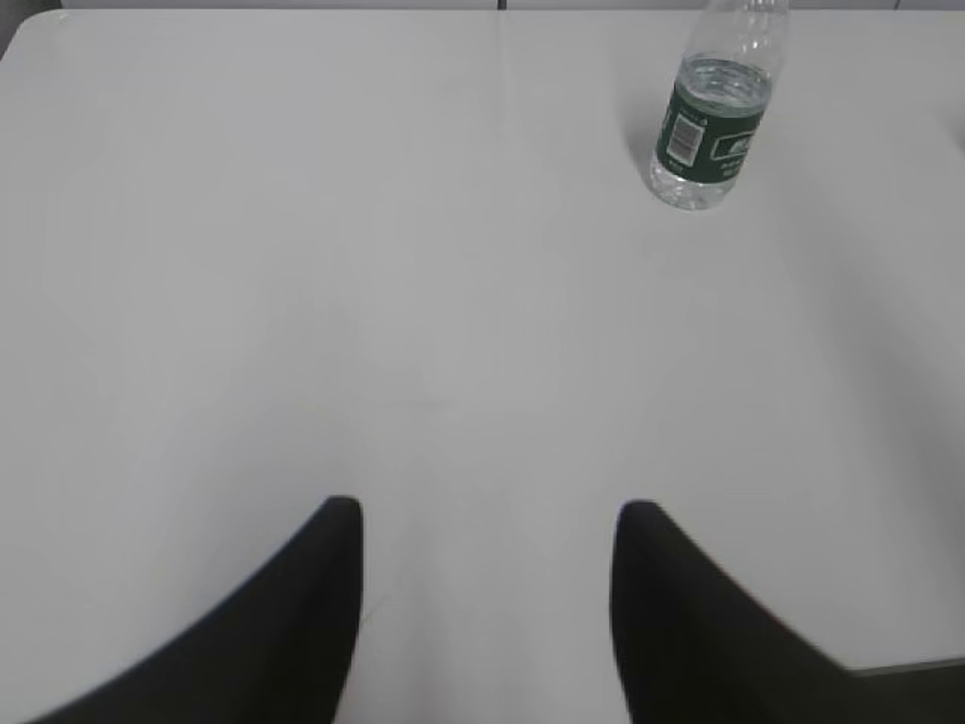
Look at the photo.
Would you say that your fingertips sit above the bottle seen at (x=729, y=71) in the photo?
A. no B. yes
A
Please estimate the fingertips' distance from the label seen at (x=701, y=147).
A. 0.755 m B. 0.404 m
B
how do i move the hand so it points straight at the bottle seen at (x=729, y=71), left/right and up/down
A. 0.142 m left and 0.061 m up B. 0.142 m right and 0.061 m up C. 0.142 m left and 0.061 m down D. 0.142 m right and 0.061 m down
B
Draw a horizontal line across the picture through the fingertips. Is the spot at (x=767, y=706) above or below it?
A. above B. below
B
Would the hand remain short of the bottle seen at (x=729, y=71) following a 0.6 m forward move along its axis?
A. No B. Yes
A
